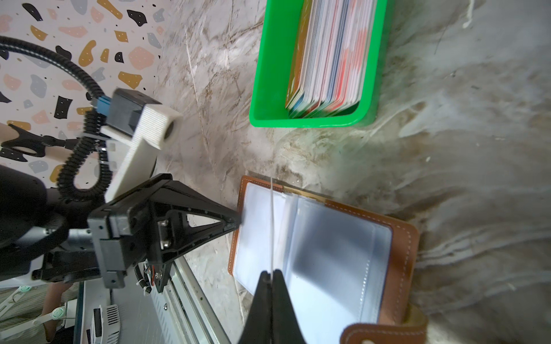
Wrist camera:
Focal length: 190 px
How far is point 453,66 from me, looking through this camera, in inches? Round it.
4 inches from the camera.
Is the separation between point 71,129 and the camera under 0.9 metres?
Yep
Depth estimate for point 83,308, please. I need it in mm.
Somewhere near 577 millimetres.
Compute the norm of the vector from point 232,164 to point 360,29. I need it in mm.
approx 180 millimetres
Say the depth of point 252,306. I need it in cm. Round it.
7 centimetres from the camera.
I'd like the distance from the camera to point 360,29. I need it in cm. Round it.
Somewhere near 11 centimetres.
